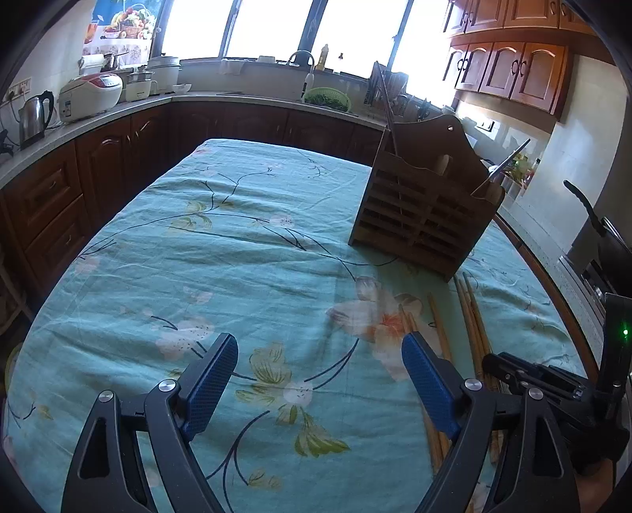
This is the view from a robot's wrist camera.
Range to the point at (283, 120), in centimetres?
About 107.5 centimetres from the camera.
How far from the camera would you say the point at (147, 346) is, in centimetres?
Around 13.9 centimetres.
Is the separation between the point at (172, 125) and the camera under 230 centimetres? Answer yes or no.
yes
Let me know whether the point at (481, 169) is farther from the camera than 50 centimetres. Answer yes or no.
no
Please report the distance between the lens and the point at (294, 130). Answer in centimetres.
Depth: 111.2 centimetres.
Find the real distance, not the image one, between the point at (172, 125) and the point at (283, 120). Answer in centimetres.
~63.0 centimetres
